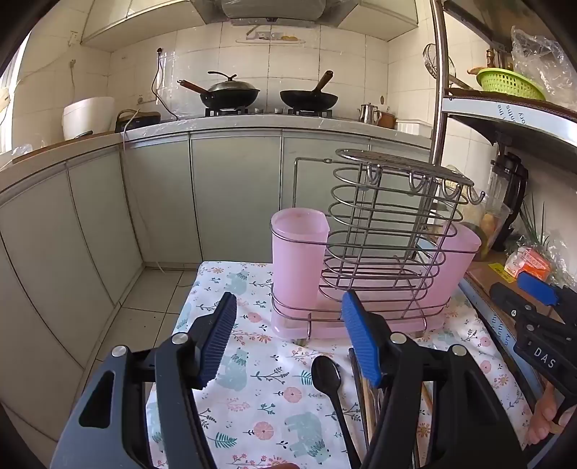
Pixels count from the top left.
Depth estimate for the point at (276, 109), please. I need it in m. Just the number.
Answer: 1.261
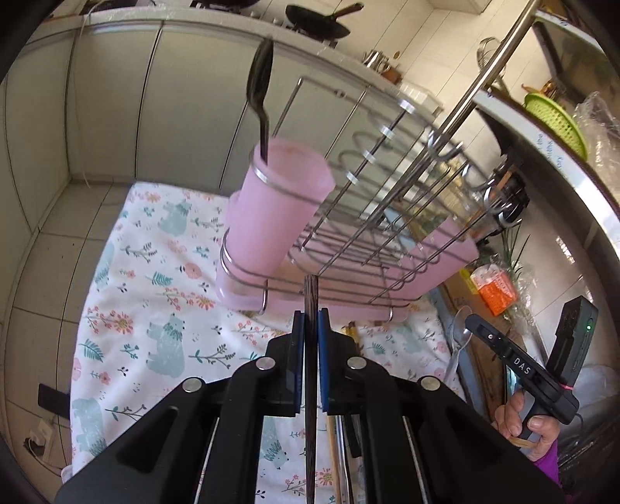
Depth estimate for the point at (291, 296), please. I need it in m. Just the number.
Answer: 0.250
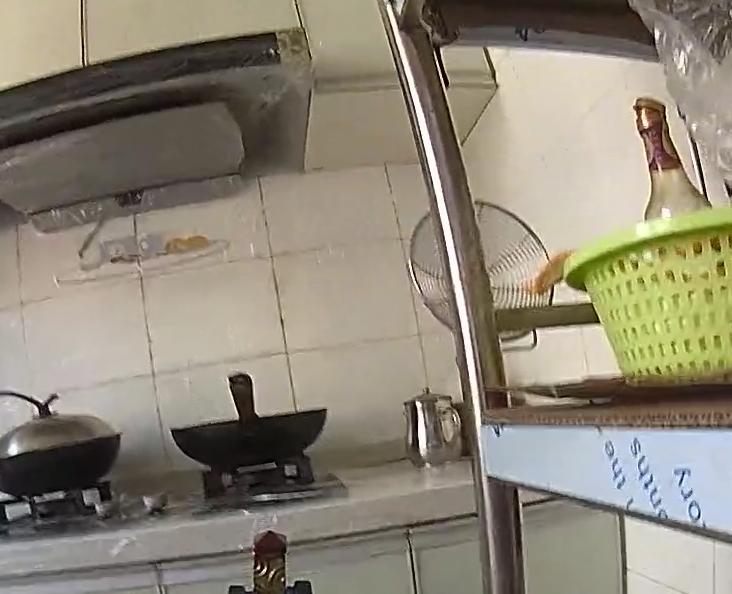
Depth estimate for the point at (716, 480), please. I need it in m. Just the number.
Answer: 0.198
